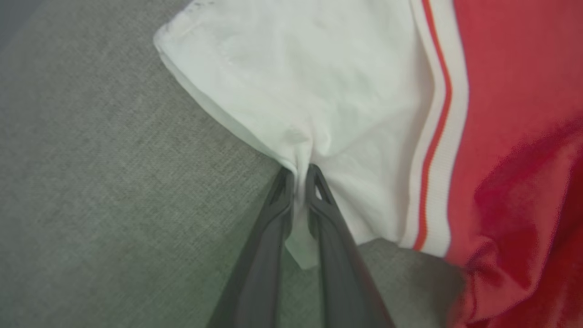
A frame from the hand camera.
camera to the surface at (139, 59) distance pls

8.1 centimetres.

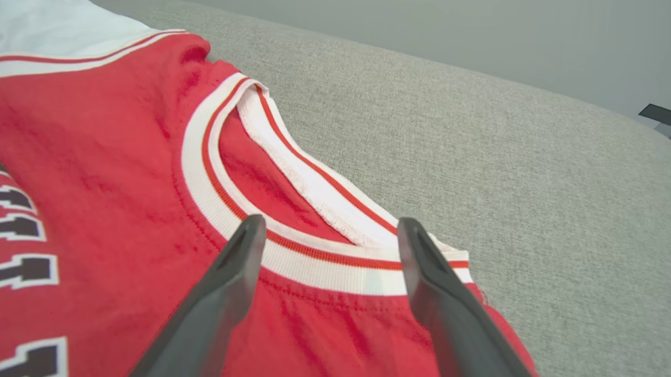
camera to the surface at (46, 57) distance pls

17.6 centimetres.

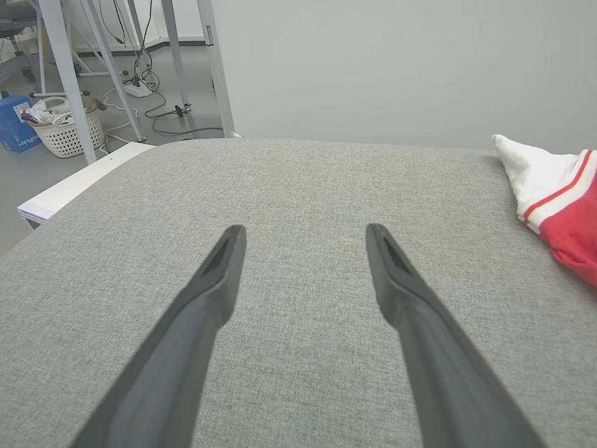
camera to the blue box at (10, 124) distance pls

115.2 centimetres.

